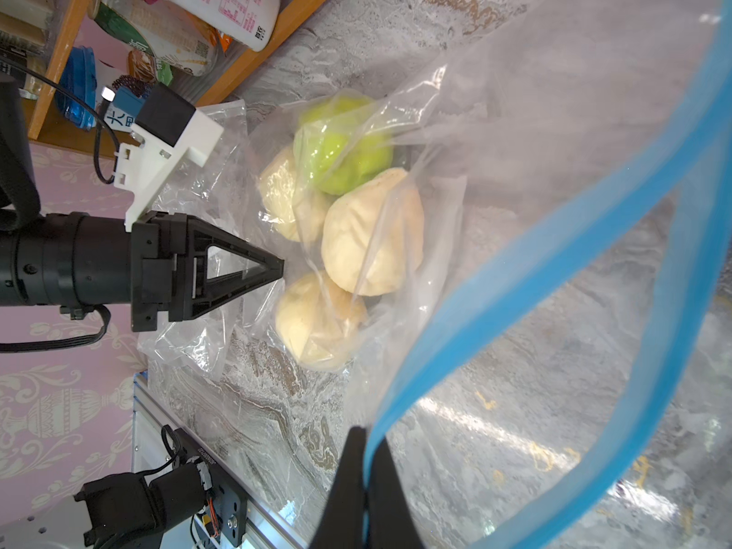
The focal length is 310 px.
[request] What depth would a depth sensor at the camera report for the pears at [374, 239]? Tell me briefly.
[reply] About 20.9 centimeters.
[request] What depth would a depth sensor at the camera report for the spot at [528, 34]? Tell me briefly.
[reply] About 19.6 centimeters.
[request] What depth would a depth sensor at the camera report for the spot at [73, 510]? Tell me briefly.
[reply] About 33.5 centimeters.
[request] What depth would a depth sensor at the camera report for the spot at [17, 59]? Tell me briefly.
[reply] About 33.0 centimeters.
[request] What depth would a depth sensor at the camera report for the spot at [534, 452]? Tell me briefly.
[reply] About 20.3 centimeters.
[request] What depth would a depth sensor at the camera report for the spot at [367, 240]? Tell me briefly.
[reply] About 21.1 centimeters.
